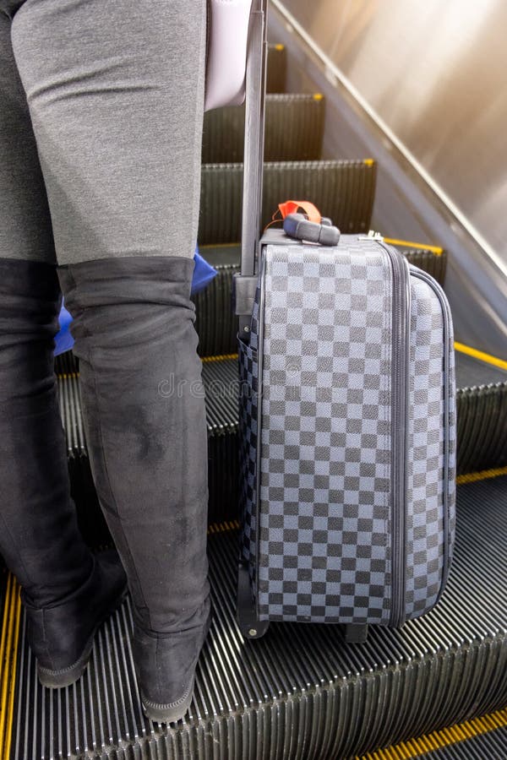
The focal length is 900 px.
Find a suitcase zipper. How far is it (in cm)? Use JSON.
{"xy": [400, 427], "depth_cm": 117.7}
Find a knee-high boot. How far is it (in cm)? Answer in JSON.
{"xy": [147, 453], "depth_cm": 103.4}
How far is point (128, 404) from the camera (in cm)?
102.4
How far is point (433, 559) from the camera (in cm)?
121.1
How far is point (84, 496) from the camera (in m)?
1.437
